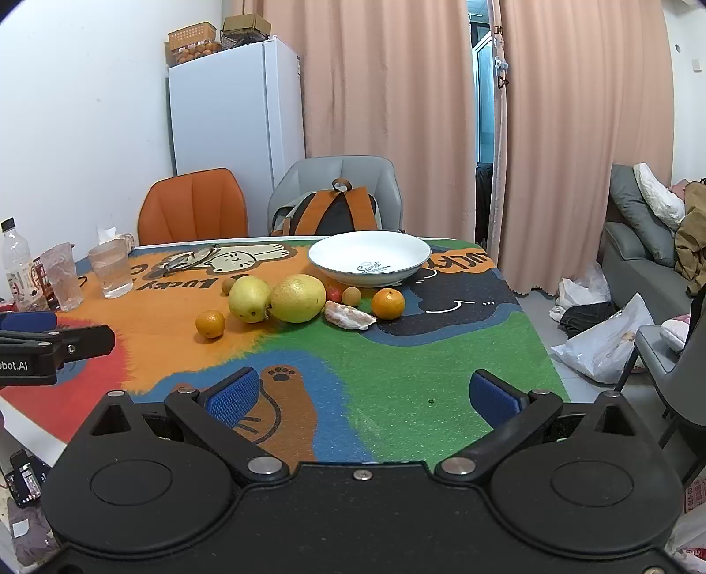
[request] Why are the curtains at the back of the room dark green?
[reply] They aren't green; they're pinkish beige.
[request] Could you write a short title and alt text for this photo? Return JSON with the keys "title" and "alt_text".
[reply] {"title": "Fruit on a Colorful Table", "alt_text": "A robot gripper in front of a table with a bright patterned cover, holding assorted fruit, a white bowl and clear cups, with chairs and curtains behind."}
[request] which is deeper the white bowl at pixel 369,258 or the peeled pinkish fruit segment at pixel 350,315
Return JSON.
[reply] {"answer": "white bowl"}
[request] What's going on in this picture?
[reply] A black gripper faces a table with a colorful cartoon-patterned cover, where fruit sits beside a white bowl, with chairs, a tall white cabinet or fridge and long curtains in the background.
